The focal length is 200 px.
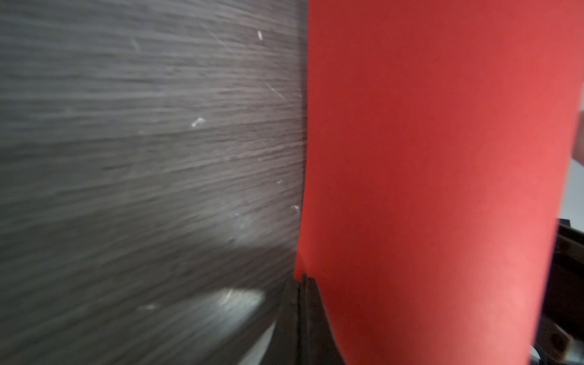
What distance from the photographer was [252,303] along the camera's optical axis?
8.3 cm

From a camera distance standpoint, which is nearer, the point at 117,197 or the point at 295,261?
the point at 117,197

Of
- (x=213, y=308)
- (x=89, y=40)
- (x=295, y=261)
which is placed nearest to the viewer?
(x=89, y=40)

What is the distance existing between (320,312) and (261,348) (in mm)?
36

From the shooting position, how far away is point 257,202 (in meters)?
0.082

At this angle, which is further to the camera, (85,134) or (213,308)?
(213,308)

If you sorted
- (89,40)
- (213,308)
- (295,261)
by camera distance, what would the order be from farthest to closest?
(295,261) > (213,308) > (89,40)

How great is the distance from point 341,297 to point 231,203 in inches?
2.29

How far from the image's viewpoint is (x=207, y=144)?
2.66 inches

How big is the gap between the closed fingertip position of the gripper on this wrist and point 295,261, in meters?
0.014

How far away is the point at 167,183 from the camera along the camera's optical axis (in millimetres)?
62

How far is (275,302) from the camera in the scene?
90mm

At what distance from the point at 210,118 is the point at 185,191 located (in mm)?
24

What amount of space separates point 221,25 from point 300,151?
51 millimetres

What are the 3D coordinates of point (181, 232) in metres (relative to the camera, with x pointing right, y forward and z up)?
(-0.037, 0.065, -0.017)

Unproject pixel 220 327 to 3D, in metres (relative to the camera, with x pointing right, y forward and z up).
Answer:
(-0.029, 0.076, -0.053)

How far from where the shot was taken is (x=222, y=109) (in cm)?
7.0

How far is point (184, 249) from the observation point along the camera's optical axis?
0.066m

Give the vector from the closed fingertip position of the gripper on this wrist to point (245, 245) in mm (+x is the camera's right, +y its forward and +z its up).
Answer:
(-21, -16, 25)

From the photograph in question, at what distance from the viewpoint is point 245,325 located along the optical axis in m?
0.082

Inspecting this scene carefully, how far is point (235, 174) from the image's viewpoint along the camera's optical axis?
0.245ft

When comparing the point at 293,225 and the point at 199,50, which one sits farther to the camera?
the point at 293,225

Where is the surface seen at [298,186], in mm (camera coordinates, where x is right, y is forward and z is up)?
(1, 92, -4)

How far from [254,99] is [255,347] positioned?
9.4 cm
